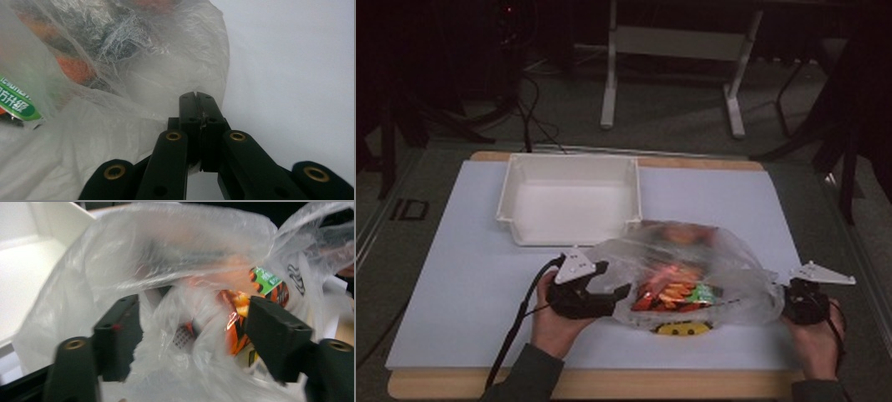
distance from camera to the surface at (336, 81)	6.8 inches
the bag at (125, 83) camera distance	6.6 inches
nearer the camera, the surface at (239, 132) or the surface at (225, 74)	the surface at (239, 132)
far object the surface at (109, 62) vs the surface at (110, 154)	the surface at (109, 62)
